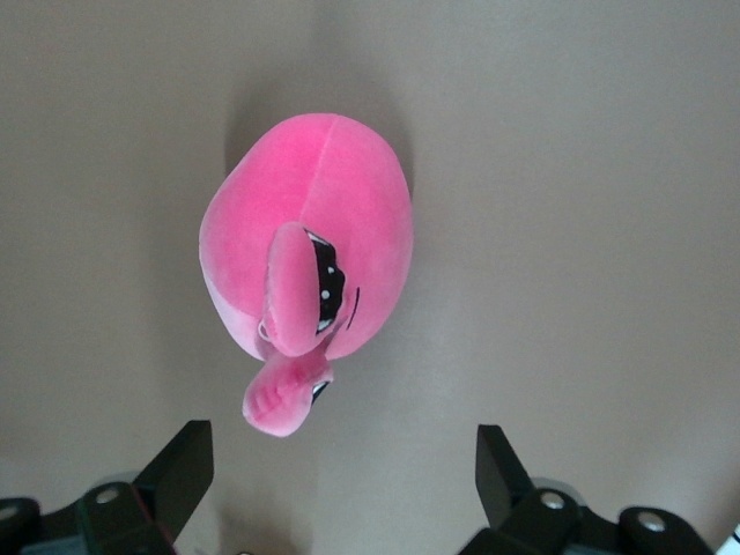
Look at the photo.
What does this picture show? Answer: A pink plush toy lies on a plain greyish surface, with the two black jaws of a gripper at the bottom of the view.
From the jaws, how far left or right is the toy near (311, 257) (centimeters)? Answer: About 1.8 cm left, I think.
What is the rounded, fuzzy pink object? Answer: It is a plush toy.
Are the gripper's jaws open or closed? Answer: Open
In its own camera frame, must the tool tip rise or drop to point straight at the toy near (311, 257)? Answer: It's up.
